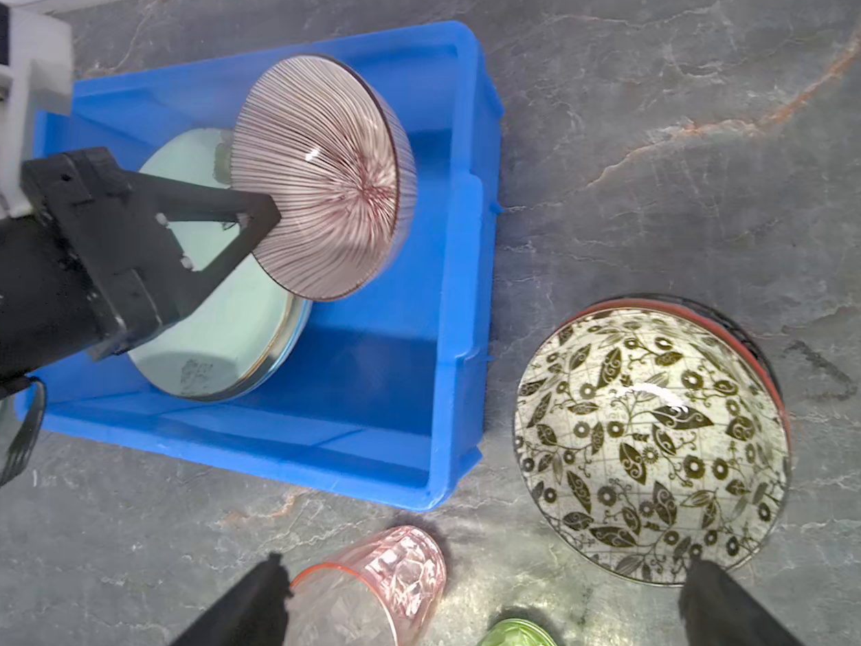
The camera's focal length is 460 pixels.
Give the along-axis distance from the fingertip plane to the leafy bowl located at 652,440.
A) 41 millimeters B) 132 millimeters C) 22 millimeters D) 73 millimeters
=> B
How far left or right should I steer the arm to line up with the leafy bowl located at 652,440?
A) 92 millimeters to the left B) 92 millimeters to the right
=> B
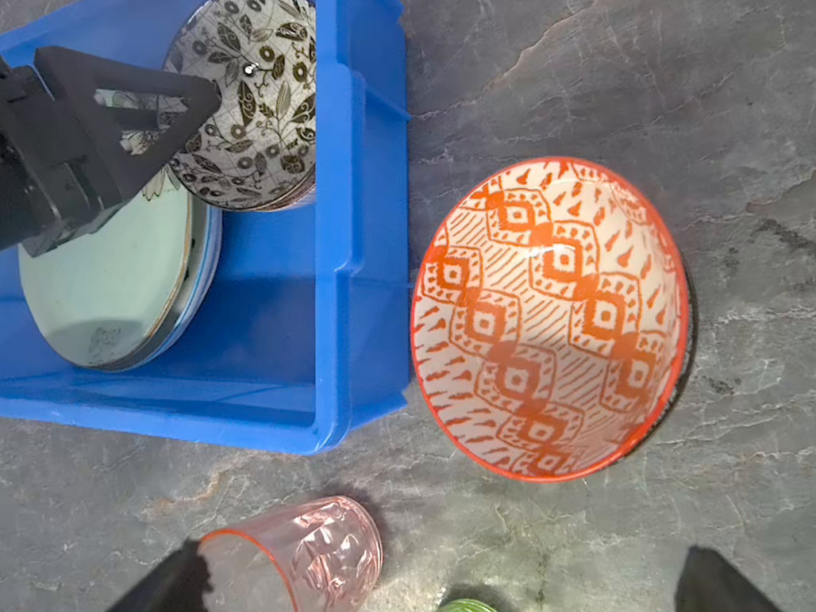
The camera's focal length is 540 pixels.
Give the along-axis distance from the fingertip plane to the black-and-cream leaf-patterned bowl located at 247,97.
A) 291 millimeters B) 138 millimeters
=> A
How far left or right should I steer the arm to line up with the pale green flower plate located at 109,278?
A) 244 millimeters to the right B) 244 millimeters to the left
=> B
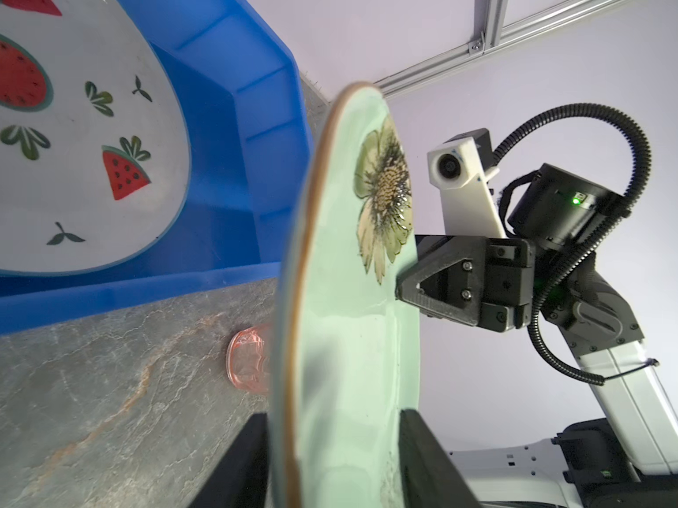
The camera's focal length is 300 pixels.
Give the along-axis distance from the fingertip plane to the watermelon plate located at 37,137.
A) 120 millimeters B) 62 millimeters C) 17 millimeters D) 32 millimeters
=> A
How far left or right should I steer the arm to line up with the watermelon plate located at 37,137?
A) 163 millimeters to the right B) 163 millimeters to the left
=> B
